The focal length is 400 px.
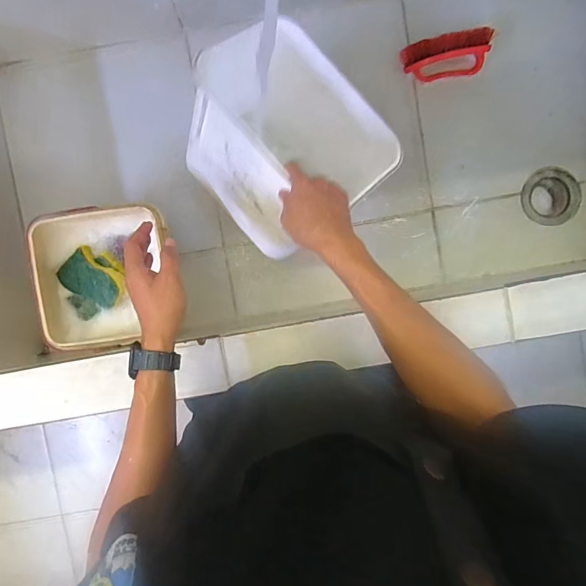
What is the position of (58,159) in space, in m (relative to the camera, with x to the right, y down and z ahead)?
(-0.493, -0.277, 0.812)

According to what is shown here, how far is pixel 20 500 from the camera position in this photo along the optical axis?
1.384 meters

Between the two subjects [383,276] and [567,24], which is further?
[567,24]

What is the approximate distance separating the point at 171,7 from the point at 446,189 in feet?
1.908

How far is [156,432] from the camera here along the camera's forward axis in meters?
0.416

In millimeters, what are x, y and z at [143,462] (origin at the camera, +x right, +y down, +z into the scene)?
(-158, 179, 401)

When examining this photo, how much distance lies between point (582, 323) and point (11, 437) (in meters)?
1.699

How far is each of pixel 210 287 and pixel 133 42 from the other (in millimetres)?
457

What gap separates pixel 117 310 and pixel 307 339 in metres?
0.321

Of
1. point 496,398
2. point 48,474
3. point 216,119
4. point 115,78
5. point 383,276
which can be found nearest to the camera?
point 496,398

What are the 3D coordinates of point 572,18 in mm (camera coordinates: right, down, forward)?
(470, -464, 731)

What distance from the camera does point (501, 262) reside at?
0.784m

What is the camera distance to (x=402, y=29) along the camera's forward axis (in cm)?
75.0

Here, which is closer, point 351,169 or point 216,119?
point 216,119

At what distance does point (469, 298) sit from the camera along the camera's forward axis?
22.52 inches

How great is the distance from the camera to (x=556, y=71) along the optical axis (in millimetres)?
771

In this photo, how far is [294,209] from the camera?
1.577 feet

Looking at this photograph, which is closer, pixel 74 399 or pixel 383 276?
pixel 383 276

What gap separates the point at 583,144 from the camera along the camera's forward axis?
2.520 ft

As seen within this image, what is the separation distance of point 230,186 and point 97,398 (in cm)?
37.4

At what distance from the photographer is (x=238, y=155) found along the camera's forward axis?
0.558 m

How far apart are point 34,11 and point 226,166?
0.402m

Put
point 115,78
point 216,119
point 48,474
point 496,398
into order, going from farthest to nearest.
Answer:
1. point 48,474
2. point 115,78
3. point 216,119
4. point 496,398
